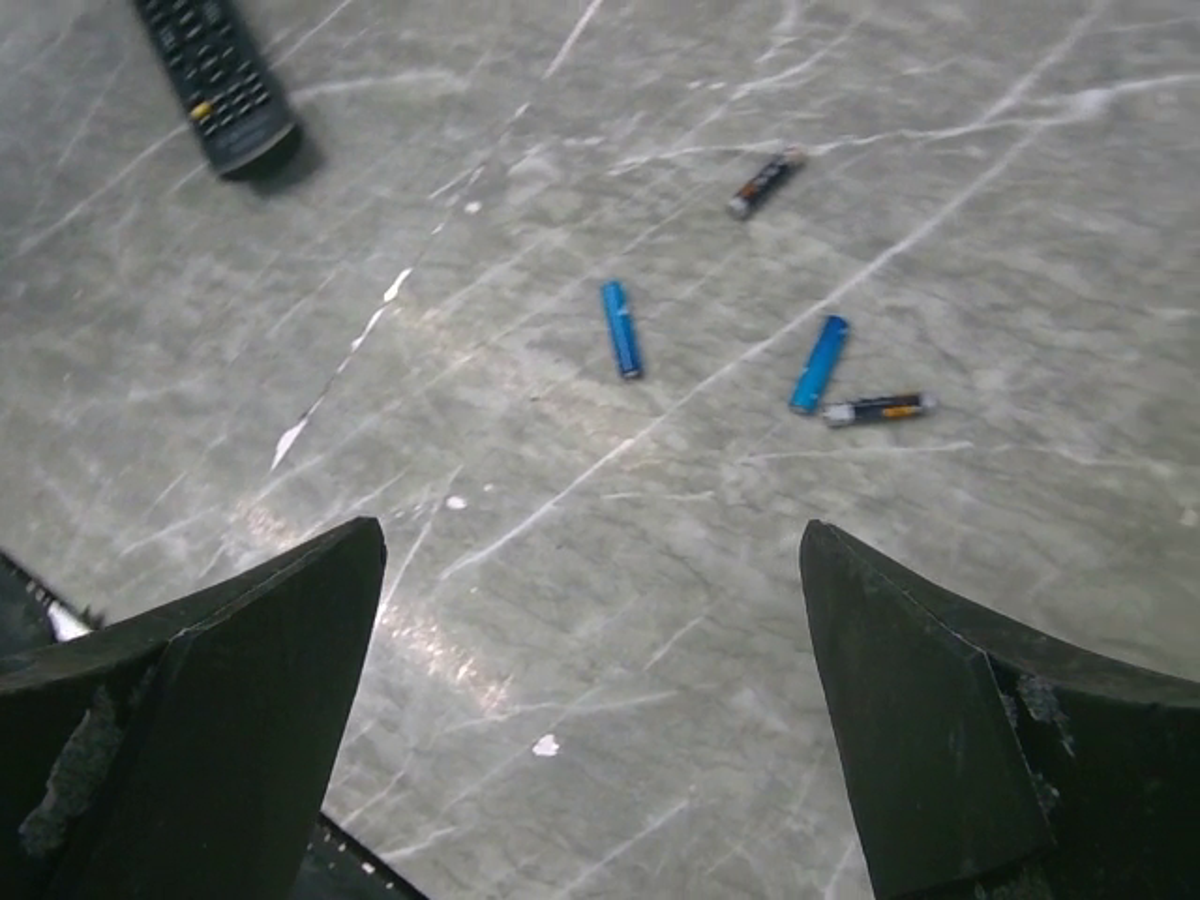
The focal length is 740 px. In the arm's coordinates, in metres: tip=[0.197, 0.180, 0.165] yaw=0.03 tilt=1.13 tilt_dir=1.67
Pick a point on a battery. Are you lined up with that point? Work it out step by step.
Battery: at (784, 164)
Going straight down, the gripper lands at: (663, 587)
Offset right in the image ≈ 0.059 m
Offset up in the image ≈ 0.184 m
Image right, in the arm's axes = (cos(yaw), sin(yaw)) = (cos(0.03), sin(0.03)) = (1.000, 0.030)
Image up, in the arm's axes = (-sin(yaw), cos(yaw)) = (-0.030, 1.000)
Move = offset right × image right + offset up × image up = 0.059 × (1.000, 0.030) + 0.184 × (-0.030, 1.000) = (0.053, 0.186) m
Goal = tip + move = (0.197, 0.180) + (0.053, 0.186) = (0.250, 0.366) m
Distance to move = √(0.053² + 0.186²) = 0.193 m
Lined up (within 0.02 m)? 0.193 ≥ 0.02, so no
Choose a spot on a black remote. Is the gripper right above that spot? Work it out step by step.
Black remote: at (235, 104)
Going straight down, the gripper lands at: (663, 587)
Offset right in the image ≈ -0.200 m
Offset up in the image ≈ 0.229 m
Image right, in the arm's axes = (cos(yaw), sin(yaw)) = (cos(0.03), sin(0.03)) = (1.000, 0.030)
Image up, in the arm's axes = (-sin(yaw), cos(yaw)) = (-0.030, 1.000)
Move = offset right × image right + offset up × image up = -0.200 × (1.000, 0.030) + 0.229 × (-0.030, 1.000) = (-0.207, 0.223) m
Goal = tip + move = (0.197, 0.180) + (-0.207, 0.223) = (-0.010, 0.403) m
Distance to move = √((-0.207)² + 0.223²) = 0.304 m
Lined up (within 0.02 m)? 0.304 ≥ 0.02, so no
